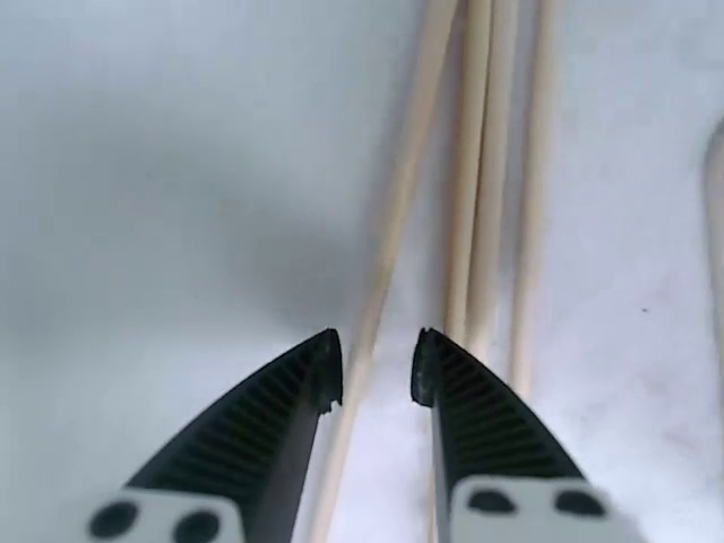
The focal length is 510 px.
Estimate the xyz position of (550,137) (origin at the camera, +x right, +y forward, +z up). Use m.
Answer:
(0.046, 0.133, 0.035)

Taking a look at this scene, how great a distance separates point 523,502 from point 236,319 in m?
0.09

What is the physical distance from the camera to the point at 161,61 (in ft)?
0.41

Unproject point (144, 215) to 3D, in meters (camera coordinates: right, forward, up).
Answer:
(-0.059, 0.131, 0.015)

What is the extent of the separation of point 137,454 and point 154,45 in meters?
0.11

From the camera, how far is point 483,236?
5.44 inches

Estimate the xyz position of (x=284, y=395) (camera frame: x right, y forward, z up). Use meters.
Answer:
(-0.018, 0.105, -0.025)

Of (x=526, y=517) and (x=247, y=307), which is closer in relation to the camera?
(x=526, y=517)

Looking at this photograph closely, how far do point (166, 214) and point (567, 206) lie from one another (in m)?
0.11

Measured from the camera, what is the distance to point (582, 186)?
0.14 meters

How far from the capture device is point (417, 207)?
0.14 m

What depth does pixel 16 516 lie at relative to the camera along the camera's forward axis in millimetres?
147

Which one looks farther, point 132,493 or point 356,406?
point 356,406

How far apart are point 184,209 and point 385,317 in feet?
0.20

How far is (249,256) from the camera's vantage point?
13.7 centimetres

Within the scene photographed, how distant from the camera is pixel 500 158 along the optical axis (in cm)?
13.3

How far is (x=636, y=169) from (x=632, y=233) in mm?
18

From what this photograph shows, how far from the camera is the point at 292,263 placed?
13.9 centimetres

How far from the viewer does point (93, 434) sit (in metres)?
0.14

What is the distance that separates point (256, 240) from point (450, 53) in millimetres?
69
